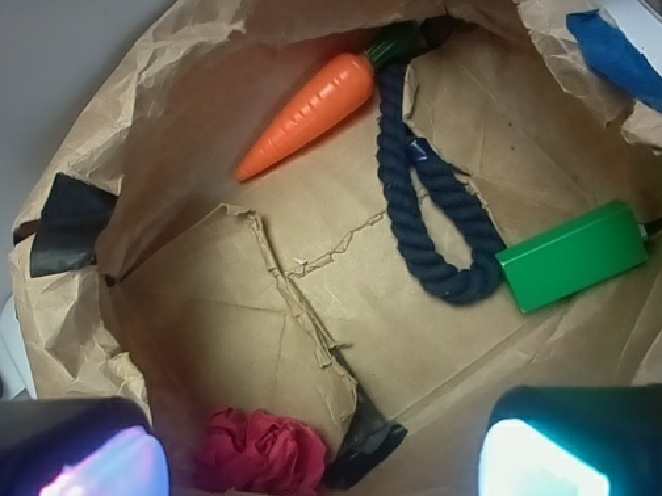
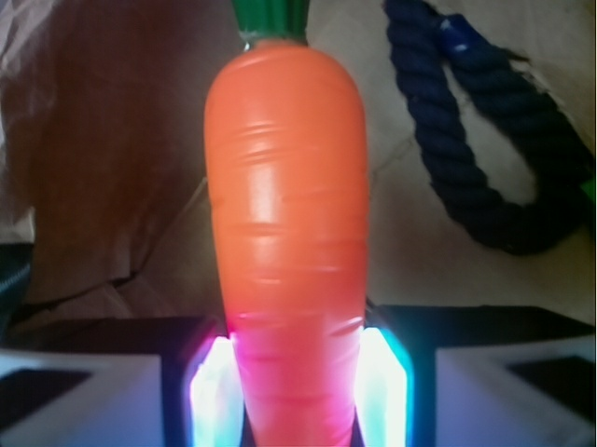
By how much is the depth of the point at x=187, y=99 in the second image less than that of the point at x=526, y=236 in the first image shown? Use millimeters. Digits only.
82
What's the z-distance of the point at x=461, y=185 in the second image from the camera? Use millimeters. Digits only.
114
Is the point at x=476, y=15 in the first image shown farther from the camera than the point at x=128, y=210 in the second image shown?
yep
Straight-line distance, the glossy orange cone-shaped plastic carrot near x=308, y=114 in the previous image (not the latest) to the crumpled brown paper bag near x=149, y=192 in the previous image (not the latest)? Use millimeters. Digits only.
99
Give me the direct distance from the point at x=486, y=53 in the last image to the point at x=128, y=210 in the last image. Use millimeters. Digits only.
168
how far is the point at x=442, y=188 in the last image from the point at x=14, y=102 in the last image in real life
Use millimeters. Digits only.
142
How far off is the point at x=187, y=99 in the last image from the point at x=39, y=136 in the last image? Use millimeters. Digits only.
75
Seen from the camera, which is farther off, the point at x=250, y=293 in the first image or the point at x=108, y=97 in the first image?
point at x=250, y=293 in the first image
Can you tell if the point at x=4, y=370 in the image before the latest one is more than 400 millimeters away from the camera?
nope
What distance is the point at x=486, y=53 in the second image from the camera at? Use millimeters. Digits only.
100
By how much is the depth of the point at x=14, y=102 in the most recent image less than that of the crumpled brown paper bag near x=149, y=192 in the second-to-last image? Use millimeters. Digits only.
168
